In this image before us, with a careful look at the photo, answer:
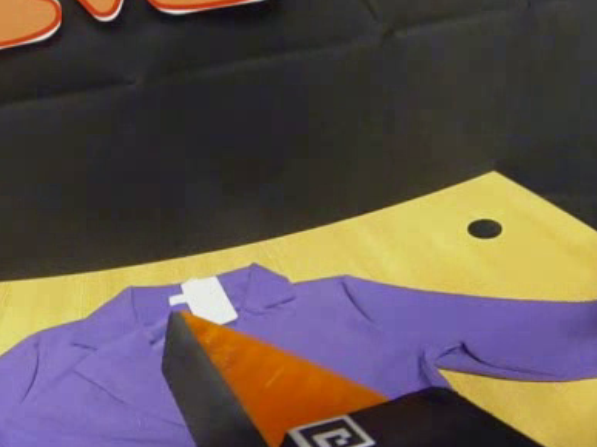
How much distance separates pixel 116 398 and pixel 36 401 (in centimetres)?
8.6

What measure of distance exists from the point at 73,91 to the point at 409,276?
50.8 cm

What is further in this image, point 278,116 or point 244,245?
point 244,245

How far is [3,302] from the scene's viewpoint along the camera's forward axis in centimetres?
60.6

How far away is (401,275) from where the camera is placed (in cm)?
66.6

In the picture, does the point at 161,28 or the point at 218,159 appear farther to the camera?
the point at 218,159

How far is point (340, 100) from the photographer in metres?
0.65

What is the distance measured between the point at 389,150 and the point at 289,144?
17.5 centimetres

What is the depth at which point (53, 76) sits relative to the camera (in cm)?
47.0

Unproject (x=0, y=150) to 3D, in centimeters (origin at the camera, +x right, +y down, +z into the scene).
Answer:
(-35.6, -9.5, 50.8)

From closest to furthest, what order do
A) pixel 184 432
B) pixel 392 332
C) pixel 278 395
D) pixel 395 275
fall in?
pixel 278 395 → pixel 184 432 → pixel 392 332 → pixel 395 275

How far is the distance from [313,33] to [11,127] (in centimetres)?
39.4

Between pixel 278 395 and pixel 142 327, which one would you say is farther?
pixel 142 327

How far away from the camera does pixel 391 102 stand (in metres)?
0.67

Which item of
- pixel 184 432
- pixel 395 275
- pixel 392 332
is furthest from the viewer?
pixel 395 275

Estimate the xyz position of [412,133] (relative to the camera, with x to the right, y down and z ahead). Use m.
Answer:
(0.179, -0.135, 0.725)

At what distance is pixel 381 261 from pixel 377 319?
14.0cm

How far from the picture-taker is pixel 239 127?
618 millimetres

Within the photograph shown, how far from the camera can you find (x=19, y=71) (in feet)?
1.48

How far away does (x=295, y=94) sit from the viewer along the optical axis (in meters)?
0.62

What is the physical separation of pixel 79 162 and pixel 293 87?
29.4 centimetres

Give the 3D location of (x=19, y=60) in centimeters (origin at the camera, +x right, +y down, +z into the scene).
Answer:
(-29.6, -20.1, 44.2)

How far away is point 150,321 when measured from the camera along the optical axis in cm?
59.0
